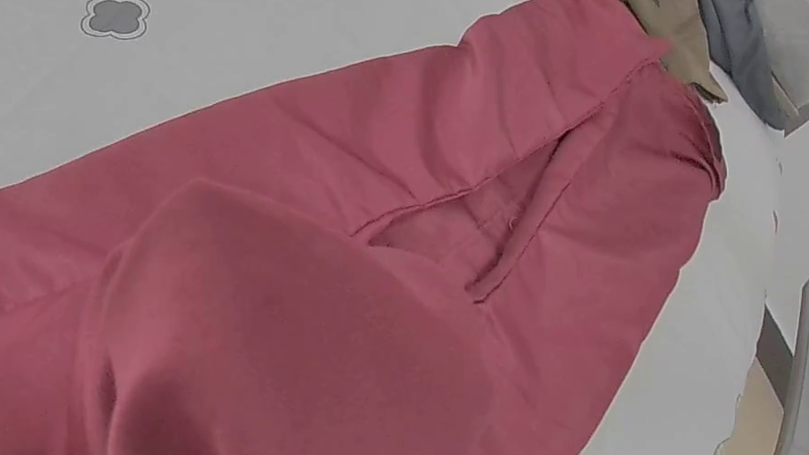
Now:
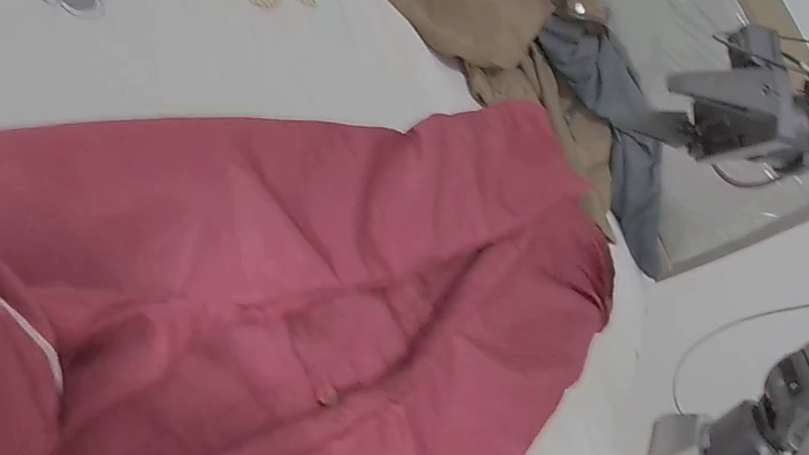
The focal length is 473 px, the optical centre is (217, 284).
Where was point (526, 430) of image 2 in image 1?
[640, 313]
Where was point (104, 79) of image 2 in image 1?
[164, 85]
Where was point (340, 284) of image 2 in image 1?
[419, 204]
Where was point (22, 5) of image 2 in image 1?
[78, 45]
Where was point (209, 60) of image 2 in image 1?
[251, 38]
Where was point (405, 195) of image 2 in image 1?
[467, 107]
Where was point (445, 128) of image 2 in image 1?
[495, 28]
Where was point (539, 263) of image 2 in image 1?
[632, 137]
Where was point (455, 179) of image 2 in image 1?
[516, 77]
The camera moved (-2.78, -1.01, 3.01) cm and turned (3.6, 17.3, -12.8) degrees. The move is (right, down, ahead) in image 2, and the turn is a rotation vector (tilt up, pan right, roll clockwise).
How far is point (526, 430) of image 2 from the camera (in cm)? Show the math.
In image 1: (640, 313)
Lens distortion: too large to triangulate
Depth ≈ 25.8 cm
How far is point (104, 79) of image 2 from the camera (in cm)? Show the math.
In image 1: (164, 85)
Lens distortion: too large to triangulate
Depth ≈ 23.3 cm
